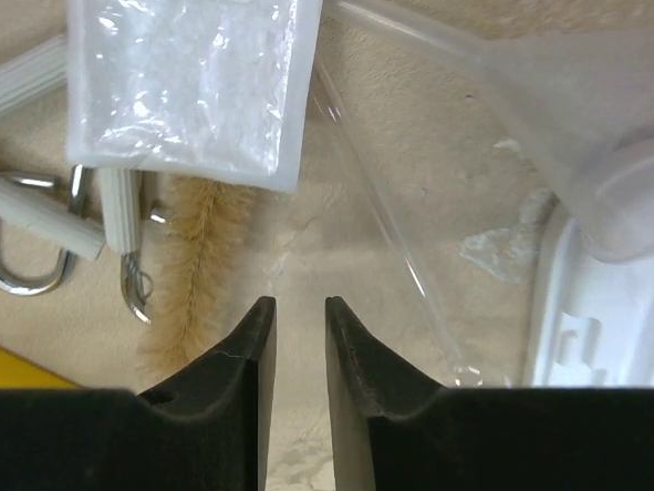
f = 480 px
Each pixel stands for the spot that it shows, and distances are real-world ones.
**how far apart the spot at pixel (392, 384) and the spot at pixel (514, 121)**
~10.0 centimetres

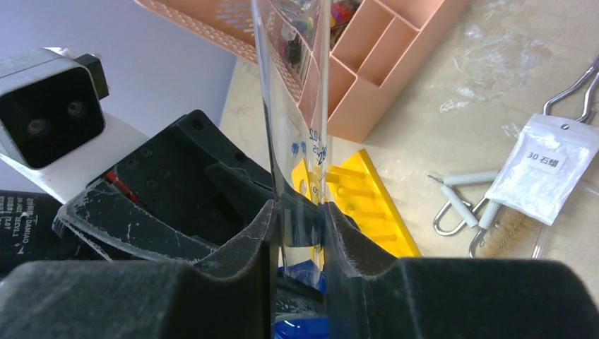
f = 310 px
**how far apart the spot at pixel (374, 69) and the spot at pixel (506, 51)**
~14.6 centimetres

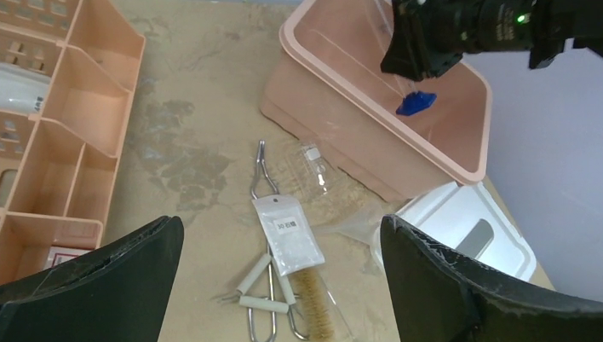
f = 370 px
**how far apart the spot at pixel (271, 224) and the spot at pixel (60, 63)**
~25.8 centimetres

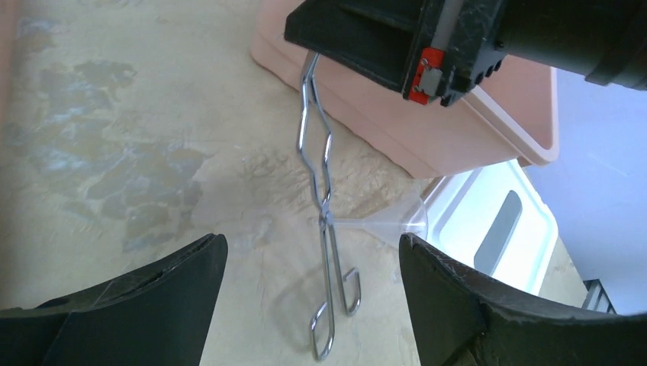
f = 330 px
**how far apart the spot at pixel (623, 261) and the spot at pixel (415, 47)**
~62.2 centimetres

